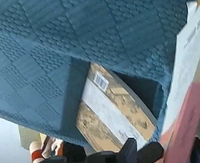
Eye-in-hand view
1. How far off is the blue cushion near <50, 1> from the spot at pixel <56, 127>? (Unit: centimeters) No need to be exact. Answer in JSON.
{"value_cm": 38}
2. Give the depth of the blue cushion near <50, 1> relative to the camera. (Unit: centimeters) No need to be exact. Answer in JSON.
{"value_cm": 33}
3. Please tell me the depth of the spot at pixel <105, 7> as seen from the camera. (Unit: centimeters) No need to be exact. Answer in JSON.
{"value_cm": 33}
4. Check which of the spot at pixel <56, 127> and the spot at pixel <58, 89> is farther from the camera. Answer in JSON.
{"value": "spot at pixel <56, 127>"}
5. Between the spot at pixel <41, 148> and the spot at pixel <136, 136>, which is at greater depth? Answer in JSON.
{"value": "spot at pixel <41, 148>"}
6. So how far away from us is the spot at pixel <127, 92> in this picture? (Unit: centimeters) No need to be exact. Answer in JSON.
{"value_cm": 42}
